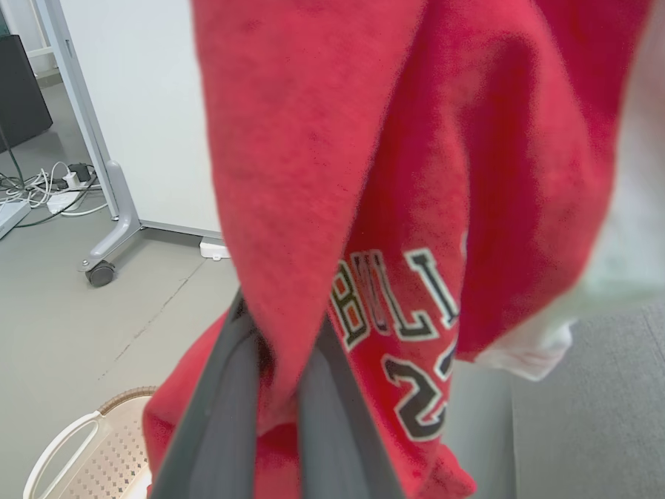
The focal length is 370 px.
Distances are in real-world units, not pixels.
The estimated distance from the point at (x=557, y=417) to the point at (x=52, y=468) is 52.8 cm.
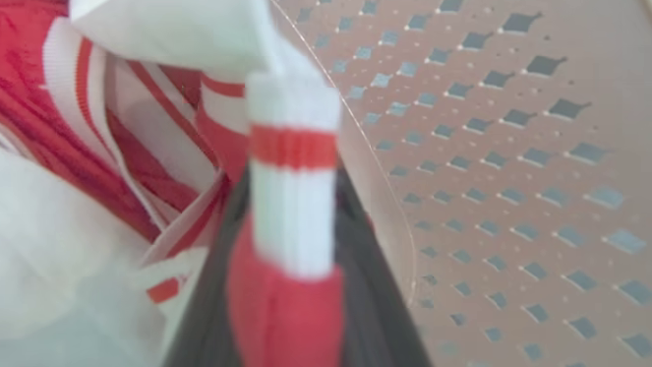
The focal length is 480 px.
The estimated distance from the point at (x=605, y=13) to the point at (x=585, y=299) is 7.7 cm.
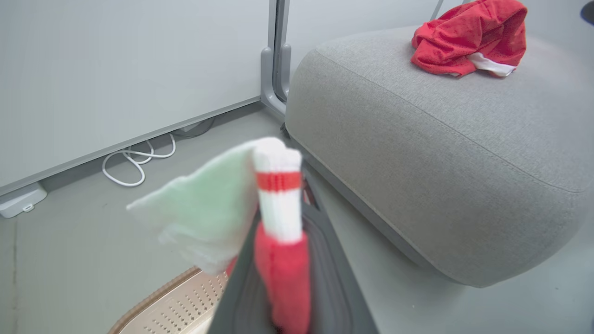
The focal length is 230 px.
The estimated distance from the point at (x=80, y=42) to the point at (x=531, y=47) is 106.9 cm.
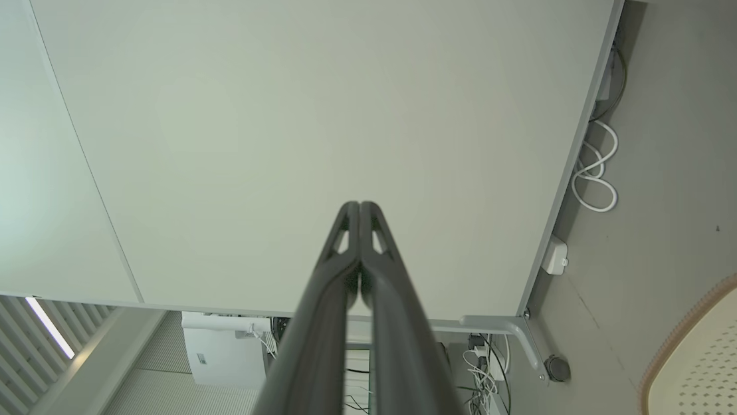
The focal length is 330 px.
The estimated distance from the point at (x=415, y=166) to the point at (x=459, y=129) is 12.4 cm.
